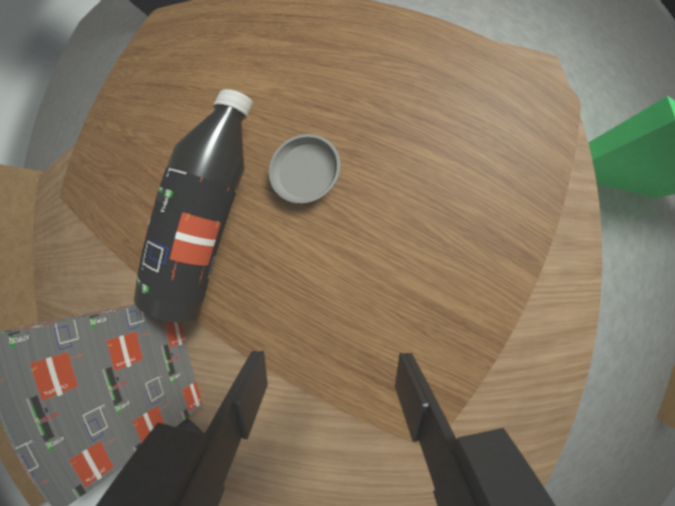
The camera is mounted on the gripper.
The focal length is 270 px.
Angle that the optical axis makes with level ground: 81 deg
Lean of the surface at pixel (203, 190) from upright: 41 deg
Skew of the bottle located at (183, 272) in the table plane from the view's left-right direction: 69 deg
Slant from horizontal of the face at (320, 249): 0 deg
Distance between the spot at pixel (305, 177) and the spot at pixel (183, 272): 4 inches
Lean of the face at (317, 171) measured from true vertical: 90 deg
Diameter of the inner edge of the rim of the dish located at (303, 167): 2 inches
